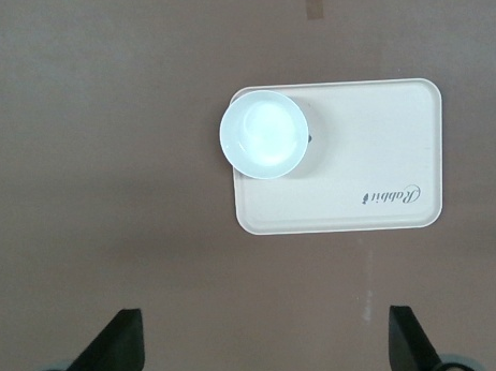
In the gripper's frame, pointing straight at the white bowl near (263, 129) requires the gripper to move up.
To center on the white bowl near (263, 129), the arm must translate left.
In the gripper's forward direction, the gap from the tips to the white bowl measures 17.1 inches.
